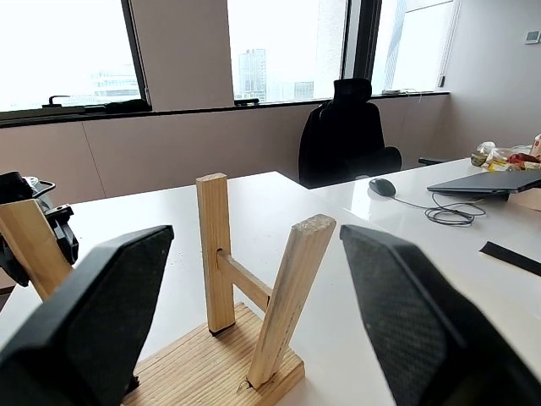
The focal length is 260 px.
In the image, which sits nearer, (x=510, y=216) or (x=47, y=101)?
(x=510, y=216)

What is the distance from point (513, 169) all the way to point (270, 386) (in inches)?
43.39

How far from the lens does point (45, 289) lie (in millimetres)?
254

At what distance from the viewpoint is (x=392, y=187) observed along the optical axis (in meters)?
0.806

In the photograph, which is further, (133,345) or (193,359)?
(193,359)

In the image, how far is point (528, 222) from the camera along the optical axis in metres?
0.628

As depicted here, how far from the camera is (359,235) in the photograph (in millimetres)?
88

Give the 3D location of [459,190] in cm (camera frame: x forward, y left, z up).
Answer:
(74.6, -56.8, 7.7)

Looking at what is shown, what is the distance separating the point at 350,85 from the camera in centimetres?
146.0

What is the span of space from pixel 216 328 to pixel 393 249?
32.4 cm

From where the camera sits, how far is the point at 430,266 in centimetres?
6.6

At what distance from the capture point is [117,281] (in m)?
0.068

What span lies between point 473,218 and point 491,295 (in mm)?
302

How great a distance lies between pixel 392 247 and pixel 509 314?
0.486 metres

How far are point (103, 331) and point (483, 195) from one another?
0.995m

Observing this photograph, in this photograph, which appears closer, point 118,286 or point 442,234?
point 118,286

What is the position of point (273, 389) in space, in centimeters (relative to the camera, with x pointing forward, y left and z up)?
(28.4, -1.1, -19.0)

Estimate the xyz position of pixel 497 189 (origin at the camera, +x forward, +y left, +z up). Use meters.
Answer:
(0.663, -0.605, 0.073)

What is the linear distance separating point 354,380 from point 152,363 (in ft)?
0.821

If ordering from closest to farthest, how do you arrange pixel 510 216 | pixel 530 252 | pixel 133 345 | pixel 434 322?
pixel 434 322, pixel 133 345, pixel 530 252, pixel 510 216

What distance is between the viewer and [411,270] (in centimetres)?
6.4

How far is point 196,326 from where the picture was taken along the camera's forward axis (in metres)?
0.389

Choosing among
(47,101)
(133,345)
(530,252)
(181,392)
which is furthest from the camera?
(47,101)
